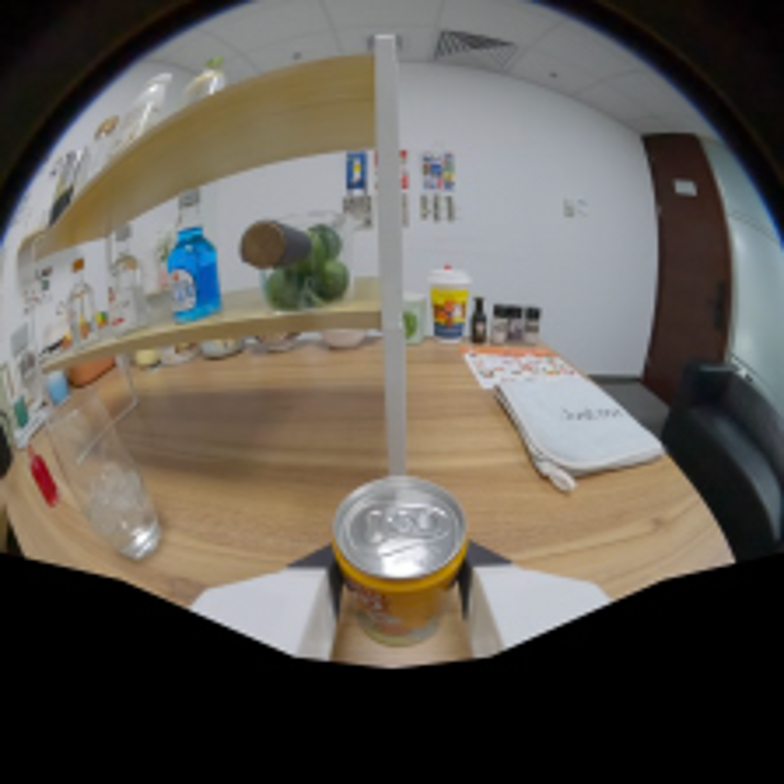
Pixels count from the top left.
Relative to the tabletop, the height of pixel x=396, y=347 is 139 millimetres.
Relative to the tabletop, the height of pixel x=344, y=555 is 95 millimetres.
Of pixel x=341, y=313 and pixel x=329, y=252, pixel x=329, y=252 is higher.
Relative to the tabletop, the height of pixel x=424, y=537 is 93 millimetres.
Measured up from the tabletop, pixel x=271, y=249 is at 194 millimetres.
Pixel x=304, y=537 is 0 millimetres above the tabletop.
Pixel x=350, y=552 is 95 millimetres above the tabletop.
